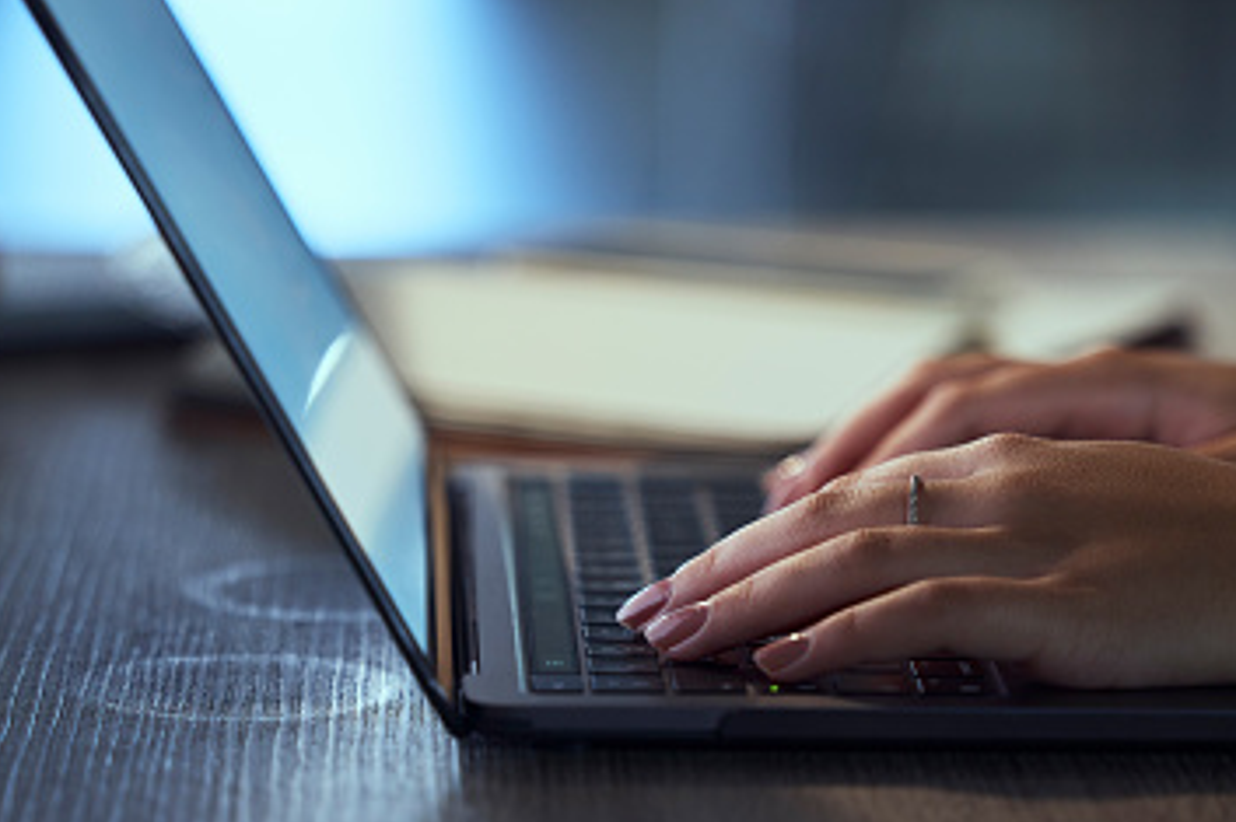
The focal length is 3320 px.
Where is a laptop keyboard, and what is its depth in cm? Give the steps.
Pixel: (639, 550)
Edges: (516, 540), (999, 694)
Size in pixels = √((999 − 516)² + (694 − 540)²) = 507 px
True size ≈ 12.0 cm
Depth = focal length × true size ÷ size in pixels = 3320 × 12.0 ÷ 507 = 78.6 cm
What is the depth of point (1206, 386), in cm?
84.2
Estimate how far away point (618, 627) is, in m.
0.720
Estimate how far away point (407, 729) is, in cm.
69.2
